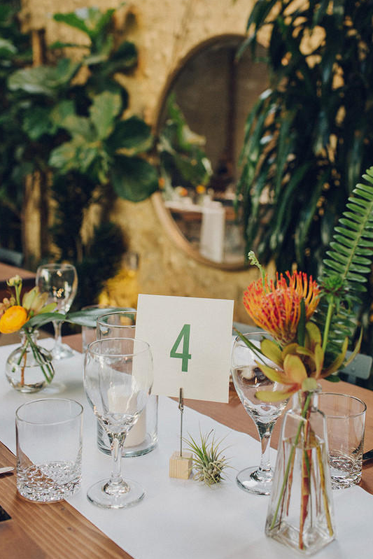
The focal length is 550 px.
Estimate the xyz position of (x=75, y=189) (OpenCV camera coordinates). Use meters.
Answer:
(-0.89, -0.72, 4.38)

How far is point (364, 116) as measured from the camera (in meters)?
1.96

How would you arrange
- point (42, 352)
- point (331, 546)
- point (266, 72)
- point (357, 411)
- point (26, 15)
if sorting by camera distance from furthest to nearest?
point (26, 15) > point (266, 72) > point (42, 352) > point (357, 411) > point (331, 546)

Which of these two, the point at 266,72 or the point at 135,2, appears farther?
the point at 135,2

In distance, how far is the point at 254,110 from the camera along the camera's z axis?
2219 mm

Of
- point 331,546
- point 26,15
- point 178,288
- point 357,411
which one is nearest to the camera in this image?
point 331,546

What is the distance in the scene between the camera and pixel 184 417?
39.9 inches

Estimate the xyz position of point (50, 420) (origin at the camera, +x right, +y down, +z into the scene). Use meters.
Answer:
(-0.20, 0.21, 0.81)

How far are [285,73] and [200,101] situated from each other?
1498 mm

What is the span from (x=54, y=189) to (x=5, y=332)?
3372mm

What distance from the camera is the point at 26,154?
4.77 meters

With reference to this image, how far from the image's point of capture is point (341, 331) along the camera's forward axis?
65 centimetres

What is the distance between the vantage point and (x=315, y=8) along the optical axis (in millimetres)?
2189

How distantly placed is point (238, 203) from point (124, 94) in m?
2.03

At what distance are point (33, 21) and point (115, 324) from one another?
4961 millimetres

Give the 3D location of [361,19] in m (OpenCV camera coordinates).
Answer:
(0.66, -0.98, 2.03)

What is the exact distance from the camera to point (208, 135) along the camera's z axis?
3.54 meters

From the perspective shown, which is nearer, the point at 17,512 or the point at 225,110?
the point at 17,512

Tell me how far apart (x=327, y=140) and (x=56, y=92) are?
2876 millimetres

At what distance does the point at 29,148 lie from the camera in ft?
15.5

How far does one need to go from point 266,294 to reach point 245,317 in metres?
2.78

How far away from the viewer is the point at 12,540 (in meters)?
0.66

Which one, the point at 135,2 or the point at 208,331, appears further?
the point at 135,2
